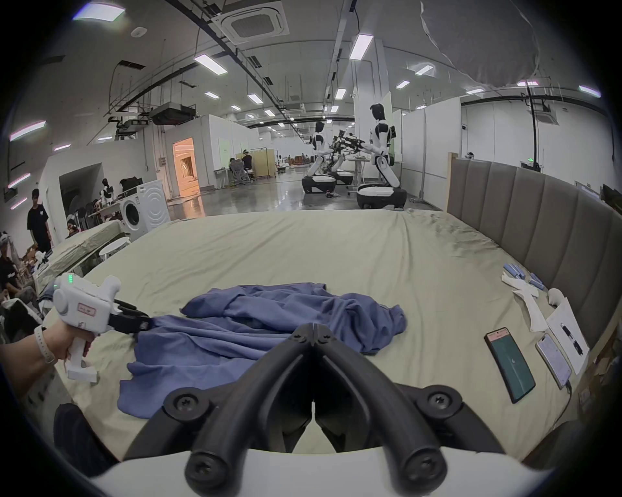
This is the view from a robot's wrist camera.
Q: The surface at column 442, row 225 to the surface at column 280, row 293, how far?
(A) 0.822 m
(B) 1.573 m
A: (A)
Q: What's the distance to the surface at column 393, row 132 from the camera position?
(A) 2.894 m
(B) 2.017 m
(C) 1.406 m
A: (B)
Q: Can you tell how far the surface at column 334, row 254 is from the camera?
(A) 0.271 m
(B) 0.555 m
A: (B)
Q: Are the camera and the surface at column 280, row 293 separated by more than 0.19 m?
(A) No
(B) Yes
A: (B)
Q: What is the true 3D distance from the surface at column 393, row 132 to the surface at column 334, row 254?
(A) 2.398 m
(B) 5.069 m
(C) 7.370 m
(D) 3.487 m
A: (A)
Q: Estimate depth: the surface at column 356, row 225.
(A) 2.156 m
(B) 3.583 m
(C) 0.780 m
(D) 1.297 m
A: (C)
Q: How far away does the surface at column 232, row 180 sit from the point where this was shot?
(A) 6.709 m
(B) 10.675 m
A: (A)
